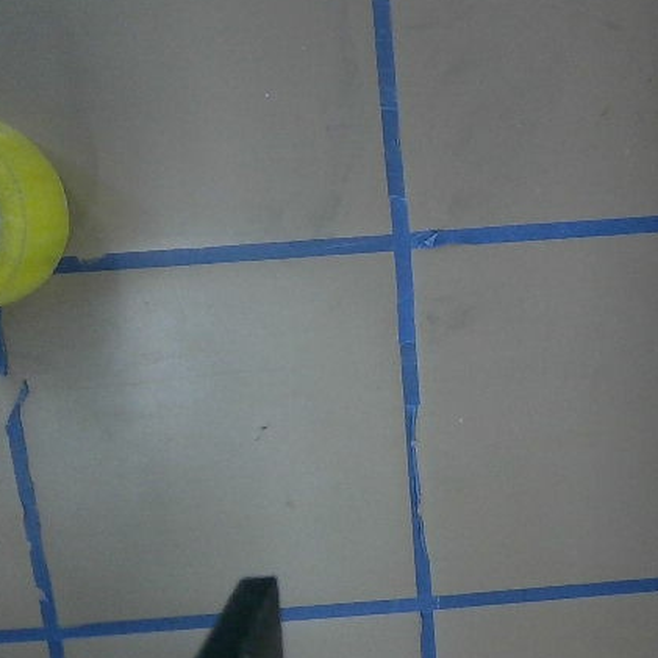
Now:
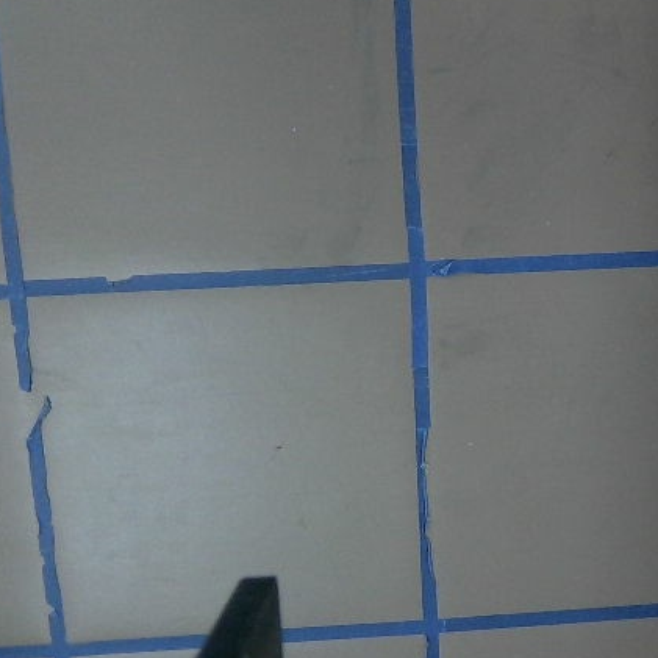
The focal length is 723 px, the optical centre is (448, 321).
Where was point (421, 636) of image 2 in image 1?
[415, 613]
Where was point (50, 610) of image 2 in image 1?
[41, 594]
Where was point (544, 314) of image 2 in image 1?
[536, 285]
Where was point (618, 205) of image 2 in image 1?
[612, 168]
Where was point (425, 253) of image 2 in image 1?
[410, 224]
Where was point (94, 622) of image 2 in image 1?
[85, 605]
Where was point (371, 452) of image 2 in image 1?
[359, 431]
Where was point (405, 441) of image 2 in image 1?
[394, 419]
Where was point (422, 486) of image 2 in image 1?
[413, 465]
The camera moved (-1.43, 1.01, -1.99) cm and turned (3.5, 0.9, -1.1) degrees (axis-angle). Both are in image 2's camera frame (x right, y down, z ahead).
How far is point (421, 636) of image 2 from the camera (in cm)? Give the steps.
In image 1: (415, 613)
Lens distortion: small
With the camera's turn undone = (415, 613) rotated by (-3.5, -0.9, 1.1) degrees = (396, 665)
Shift in y = 665 − 636 = 29 px
Pixels from centre = 665 − 321 = 344 px
Depth = (focal length × move down − pixels from centre × move ahead) ÷ shift = (723 × 1.01 − 344 × (-1.99)) ÷ 29 = (730.23 − (-684.56)) ÷ 29 = 1414.79 ÷ 29 = 48.8 cm
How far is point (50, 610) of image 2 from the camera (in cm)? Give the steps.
In image 1: (41, 594)
Lens distortion: small
With the camera's turn undone = (41, 594) rotated by (-3.5, -0.9, 1.1) degrees = (10, 640)
Shift in x = 10 − 50 = -40 px
Pixels from centre = 10 − 448 = -438 px
Depth = (focal length × move right − pixels from centre × move ahead) ÷ shift = (723 × (-1.43) − (-438) × (-1.99)) ÷ (-40) = (-1033.89 − 871.62) ÷ (-40) = -1905.51 ÷ (-40) = 47.6 cm
